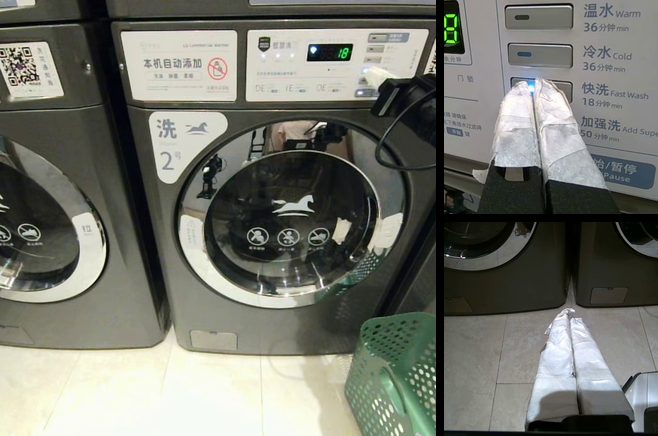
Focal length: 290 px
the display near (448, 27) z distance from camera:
14.2 centimetres
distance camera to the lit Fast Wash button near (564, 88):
13.3 centimetres
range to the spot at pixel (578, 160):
9.3 centimetres
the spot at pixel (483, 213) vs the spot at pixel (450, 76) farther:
the spot at pixel (450, 76)
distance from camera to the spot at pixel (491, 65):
14.1 centimetres
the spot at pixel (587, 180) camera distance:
8.7 centimetres
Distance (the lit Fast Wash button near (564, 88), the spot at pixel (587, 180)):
5.4 centimetres
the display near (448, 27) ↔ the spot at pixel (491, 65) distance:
3.1 centimetres
